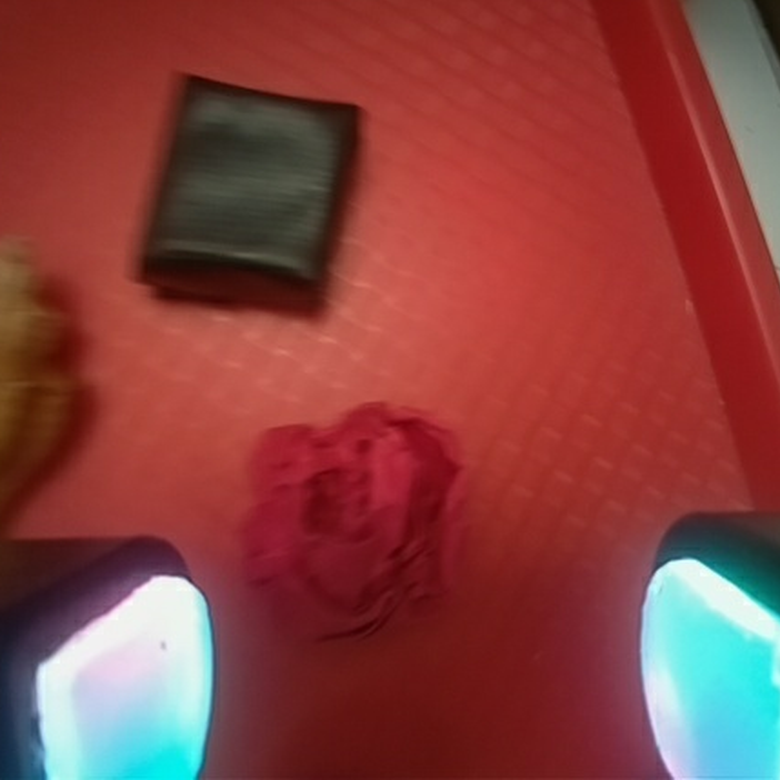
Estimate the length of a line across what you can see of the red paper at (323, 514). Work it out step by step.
Real size: about 3.8 cm
Opposite edges: (252, 502), (446, 536)
Size in the image = sqrt((446 - 252)^2 + (536 - 502)^2) = 197 px
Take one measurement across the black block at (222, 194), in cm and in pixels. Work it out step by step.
Real size: about 4.0 cm
Opposite edges: (158, 183), (340, 216)
Size in the image = sqrt((340 - 158)^2 + (216 - 183)^2) = 185 px
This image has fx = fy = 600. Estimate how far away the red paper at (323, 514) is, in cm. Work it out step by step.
Distance from the camera = focal length * real size / size in the image = 600 * 3.8 / 197 = 11.6 cm
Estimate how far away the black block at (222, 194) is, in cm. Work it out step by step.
Distance from the camera = focal length * real size / size in the image = 600 * 4.0 / 185 = 13.0 cm
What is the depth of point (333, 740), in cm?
13.7
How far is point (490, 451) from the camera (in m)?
0.152
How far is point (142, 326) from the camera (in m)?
0.143
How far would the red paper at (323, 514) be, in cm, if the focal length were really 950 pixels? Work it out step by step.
Distance from the camera = focal length * real size / size in the image = 950 * 3.8 / 197 = 18.3 cm
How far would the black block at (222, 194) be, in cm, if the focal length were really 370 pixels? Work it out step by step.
Distance from the camera = focal length * real size / size in the image = 370 * 4.0 / 185 = 8.0 cm
